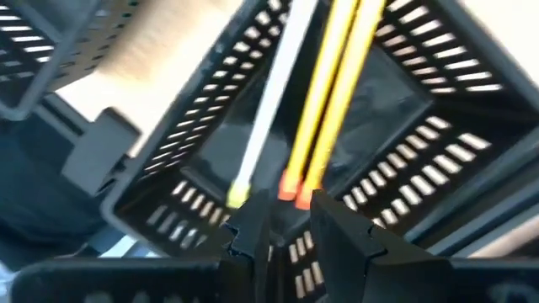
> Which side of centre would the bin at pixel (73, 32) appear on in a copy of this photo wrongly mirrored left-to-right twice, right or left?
left
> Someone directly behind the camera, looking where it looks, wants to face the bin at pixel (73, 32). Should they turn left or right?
left
